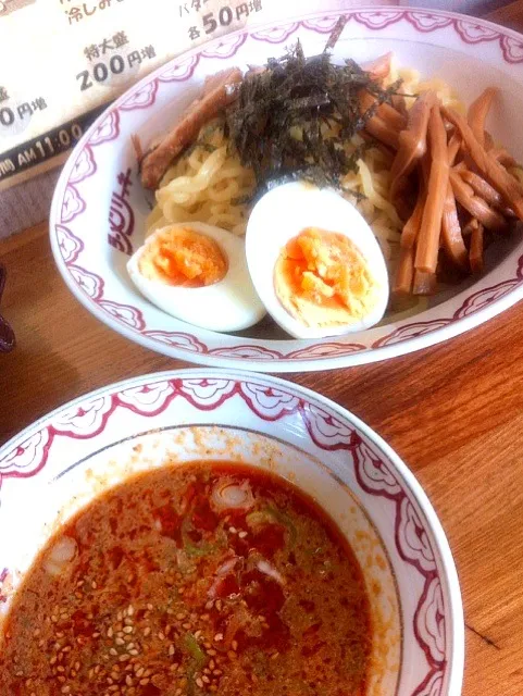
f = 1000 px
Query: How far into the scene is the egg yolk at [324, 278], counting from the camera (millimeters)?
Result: The distance from the camera to the egg yolk at [324, 278] comes out to 320 mm.
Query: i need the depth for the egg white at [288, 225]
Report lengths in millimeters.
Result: Measured from the camera, the egg white at [288, 225] is 334 mm away.
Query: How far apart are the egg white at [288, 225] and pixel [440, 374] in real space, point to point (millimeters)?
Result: The distance of the egg white at [288, 225] from pixel [440, 374] is about 72 mm.
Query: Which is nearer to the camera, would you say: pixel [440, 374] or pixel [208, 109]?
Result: Between pixel [440, 374] and pixel [208, 109], the one more in the foreground is pixel [440, 374].
